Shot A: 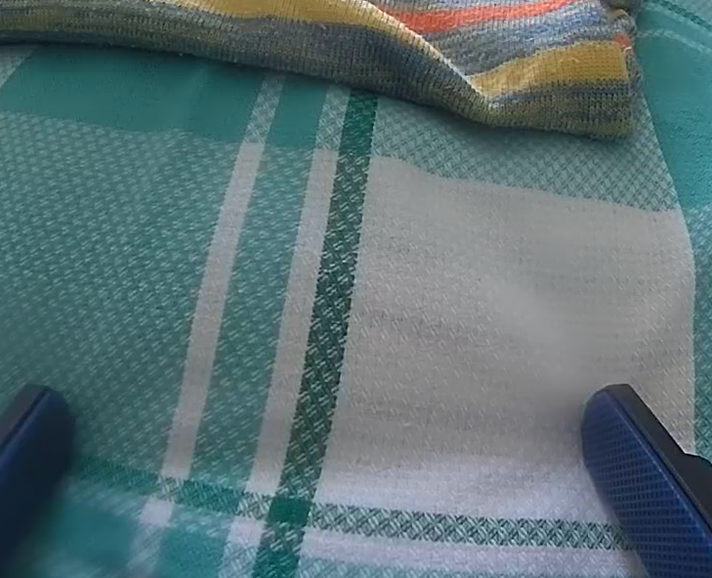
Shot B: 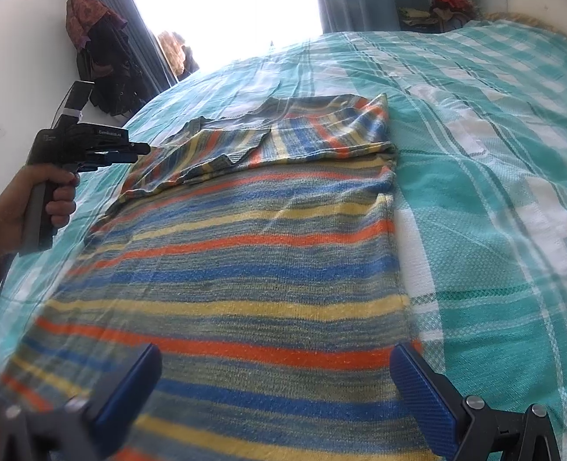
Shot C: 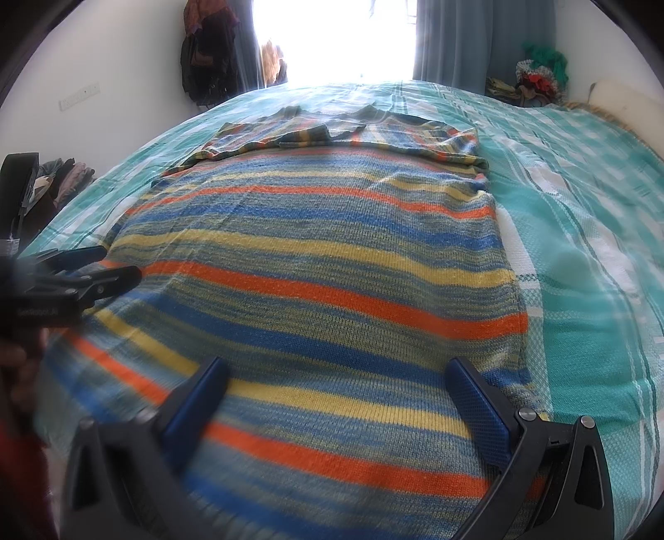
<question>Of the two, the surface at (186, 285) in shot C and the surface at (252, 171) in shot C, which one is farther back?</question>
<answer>The surface at (252, 171) in shot C is farther.</answer>
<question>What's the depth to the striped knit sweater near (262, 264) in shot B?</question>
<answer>Maybe 162 millimeters.</answer>
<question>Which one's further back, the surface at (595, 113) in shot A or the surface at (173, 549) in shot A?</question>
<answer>The surface at (595, 113) in shot A is further.</answer>
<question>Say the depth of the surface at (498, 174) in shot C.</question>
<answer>Maybe 205 millimeters.</answer>
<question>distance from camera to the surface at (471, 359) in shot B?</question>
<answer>The depth is 91 millimeters.</answer>
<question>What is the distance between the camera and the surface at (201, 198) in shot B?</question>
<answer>235 millimeters from the camera.</answer>
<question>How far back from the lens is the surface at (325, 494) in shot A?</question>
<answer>88 millimeters from the camera.</answer>
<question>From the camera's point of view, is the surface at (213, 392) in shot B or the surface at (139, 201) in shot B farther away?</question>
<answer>Looks like the surface at (139, 201) in shot B.</answer>
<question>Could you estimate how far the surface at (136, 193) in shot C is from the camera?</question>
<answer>Its depth is about 228 millimeters.</answer>
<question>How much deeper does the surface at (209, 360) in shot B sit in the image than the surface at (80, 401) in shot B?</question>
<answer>The surface at (209, 360) in shot B sits 74 millimeters further back.</answer>
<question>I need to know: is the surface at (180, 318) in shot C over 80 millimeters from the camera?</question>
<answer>yep</answer>
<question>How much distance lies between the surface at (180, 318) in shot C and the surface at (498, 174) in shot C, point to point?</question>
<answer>Approximately 291 millimeters.</answer>
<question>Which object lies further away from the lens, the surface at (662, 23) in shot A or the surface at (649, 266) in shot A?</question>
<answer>The surface at (662, 23) in shot A.</answer>
